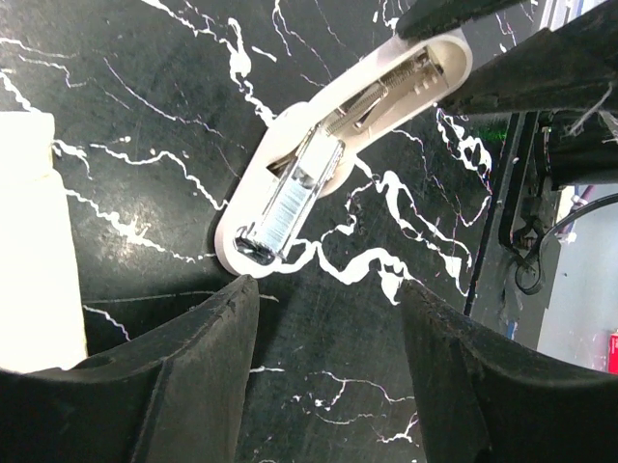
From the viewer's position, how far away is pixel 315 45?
0.18 m

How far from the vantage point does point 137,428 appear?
0.06 meters

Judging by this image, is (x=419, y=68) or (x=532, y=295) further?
(x=532, y=295)

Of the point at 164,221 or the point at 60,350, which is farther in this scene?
the point at 164,221

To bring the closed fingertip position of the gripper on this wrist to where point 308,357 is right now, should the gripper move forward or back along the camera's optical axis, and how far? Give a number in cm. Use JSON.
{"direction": "forward", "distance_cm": 3.3}

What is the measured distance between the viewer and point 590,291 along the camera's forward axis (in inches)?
17.47

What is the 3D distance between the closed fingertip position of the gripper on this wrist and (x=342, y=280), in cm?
4.6

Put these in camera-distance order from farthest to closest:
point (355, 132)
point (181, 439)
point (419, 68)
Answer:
1. point (355, 132)
2. point (419, 68)
3. point (181, 439)

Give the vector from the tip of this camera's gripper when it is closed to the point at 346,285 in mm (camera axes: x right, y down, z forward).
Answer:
(11, 6, 47)

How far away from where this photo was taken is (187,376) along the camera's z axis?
0.261ft

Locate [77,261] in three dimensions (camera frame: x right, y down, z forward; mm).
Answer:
(-67, 9, 125)

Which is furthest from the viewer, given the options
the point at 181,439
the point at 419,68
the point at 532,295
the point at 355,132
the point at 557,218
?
the point at 557,218

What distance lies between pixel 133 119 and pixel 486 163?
0.757ft

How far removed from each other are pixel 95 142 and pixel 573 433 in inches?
5.27

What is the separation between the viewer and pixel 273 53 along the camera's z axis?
16.7cm

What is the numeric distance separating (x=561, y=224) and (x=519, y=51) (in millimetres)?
236

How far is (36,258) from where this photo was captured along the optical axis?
0.11m

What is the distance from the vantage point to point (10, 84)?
11.4 cm

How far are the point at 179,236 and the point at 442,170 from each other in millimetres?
166

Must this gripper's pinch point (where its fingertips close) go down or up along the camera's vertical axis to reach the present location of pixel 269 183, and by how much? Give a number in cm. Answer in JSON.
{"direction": "up", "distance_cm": 3.7}

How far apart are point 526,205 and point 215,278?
0.854 ft

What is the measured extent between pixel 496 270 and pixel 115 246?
0.850ft

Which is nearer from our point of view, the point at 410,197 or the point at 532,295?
the point at 410,197

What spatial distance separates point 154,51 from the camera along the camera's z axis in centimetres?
13.8

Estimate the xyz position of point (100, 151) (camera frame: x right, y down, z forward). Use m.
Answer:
(-0.062, -0.024, 0.128)

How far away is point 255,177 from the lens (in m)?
0.15

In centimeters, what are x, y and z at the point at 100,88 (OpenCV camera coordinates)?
(-6.2, -4.3, 12.8)
